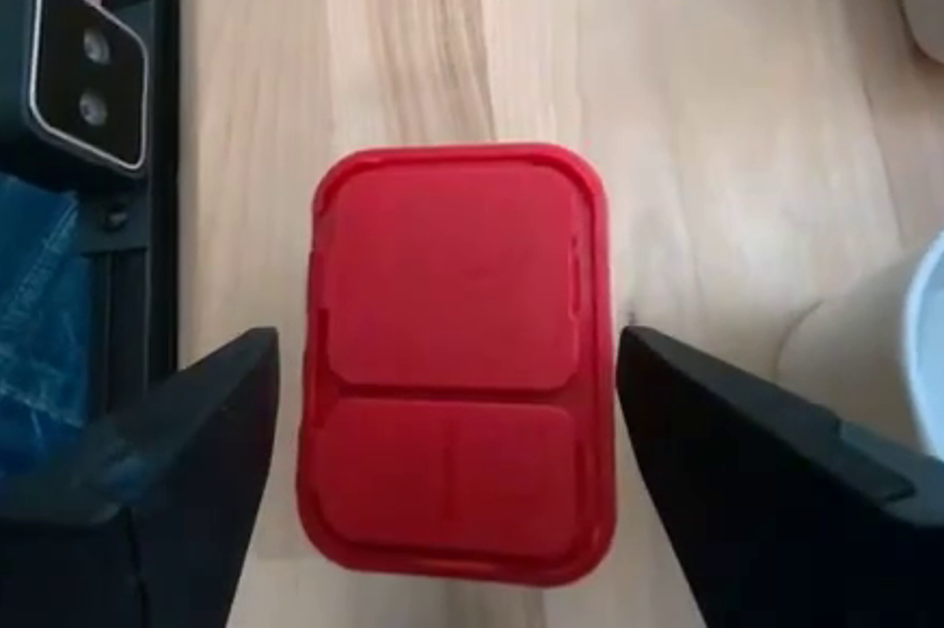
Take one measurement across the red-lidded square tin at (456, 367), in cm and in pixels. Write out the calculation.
Real size: about 6.8 cm
Opposite edges: (456, 145), (456, 579)
Size in pixels = 579 - 145 = 434 px
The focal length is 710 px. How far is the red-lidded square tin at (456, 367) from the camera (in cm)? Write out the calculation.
Depth = focal length * real size / size in pixels = 710 * 6.8 / 434 = 11.1 cm
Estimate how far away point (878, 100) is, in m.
0.179
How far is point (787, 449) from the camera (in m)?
0.065
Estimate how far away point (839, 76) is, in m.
0.183
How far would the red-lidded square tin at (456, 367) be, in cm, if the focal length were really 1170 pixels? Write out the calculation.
Depth = focal length * real size / size in pixels = 1170 * 6.8 / 434 = 18.3 cm
